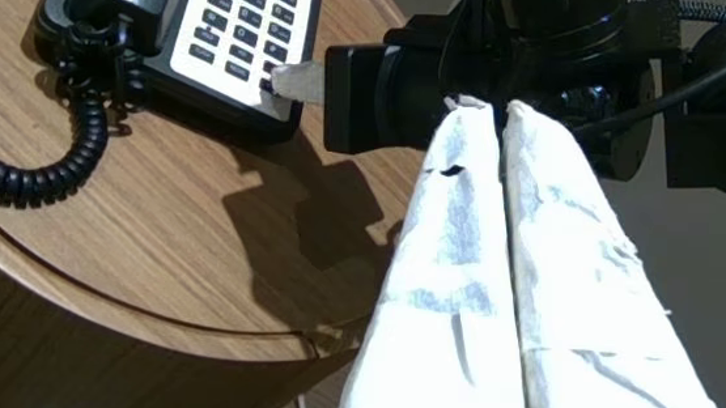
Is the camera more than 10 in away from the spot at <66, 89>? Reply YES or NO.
YES.
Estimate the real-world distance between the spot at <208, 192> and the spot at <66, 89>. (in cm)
Close to 9.0 cm.
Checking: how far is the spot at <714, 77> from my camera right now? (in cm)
The spot at <714, 77> sits about 34.2 cm away.
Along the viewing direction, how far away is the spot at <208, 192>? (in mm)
Estimated at 468 mm.
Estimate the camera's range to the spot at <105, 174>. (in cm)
Looks like 43.5 cm.
